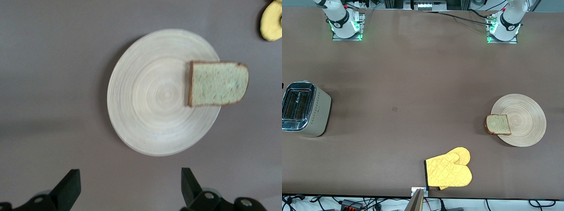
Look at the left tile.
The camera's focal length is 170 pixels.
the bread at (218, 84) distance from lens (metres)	0.415
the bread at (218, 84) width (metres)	0.145
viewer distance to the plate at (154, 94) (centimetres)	42.1
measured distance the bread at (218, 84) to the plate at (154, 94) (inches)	6.2
